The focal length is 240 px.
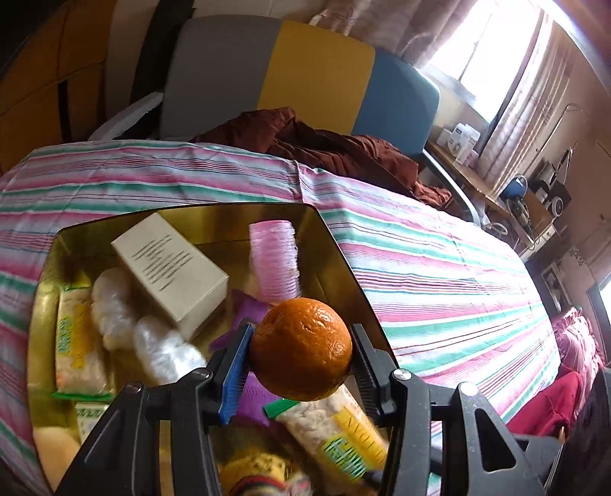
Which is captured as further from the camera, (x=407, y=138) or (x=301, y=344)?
(x=407, y=138)

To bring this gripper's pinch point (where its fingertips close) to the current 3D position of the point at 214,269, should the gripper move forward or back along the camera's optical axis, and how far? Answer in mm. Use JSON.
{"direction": "forward", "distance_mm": 33}

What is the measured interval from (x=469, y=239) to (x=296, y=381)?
1.931ft

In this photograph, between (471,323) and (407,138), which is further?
(407,138)

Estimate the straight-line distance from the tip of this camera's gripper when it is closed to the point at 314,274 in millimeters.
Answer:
119

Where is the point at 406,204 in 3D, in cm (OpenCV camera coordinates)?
(22.2, -12.8, 44.2)

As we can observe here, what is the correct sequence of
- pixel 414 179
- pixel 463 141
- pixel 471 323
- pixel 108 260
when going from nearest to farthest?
pixel 108 260 < pixel 471 323 < pixel 414 179 < pixel 463 141

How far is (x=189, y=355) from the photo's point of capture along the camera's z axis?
142mm

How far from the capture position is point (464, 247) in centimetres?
43.6

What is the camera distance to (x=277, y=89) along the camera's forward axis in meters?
0.670

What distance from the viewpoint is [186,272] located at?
154 mm

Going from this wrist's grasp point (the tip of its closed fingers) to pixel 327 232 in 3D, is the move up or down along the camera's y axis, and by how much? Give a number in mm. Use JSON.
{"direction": "up", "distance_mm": 67}

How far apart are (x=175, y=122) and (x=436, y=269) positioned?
965 mm

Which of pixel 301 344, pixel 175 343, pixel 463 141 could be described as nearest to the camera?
pixel 301 344

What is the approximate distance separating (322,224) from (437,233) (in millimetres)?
323

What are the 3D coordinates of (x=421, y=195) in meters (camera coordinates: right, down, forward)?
(0.329, -0.194, 0.560)

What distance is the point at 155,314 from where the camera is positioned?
0.147 metres

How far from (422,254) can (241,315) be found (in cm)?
30.9

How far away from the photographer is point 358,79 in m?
0.669

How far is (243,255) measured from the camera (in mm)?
240

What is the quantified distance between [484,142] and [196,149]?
1.769 metres

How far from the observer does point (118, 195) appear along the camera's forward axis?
24.1 centimetres

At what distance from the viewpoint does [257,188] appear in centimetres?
31.6

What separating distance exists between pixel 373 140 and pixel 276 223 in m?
0.512

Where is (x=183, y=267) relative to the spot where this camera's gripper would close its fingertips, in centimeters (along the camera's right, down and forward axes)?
(-8.5, -3.4, 2.6)

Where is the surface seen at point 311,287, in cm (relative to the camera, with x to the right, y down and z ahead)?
(1.2, 2.2, 24.2)

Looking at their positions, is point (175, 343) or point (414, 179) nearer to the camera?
point (175, 343)
